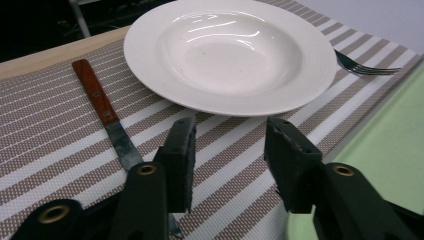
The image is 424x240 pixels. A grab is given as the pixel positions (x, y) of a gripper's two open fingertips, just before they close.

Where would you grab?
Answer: [[81, 103], [115, 94]]

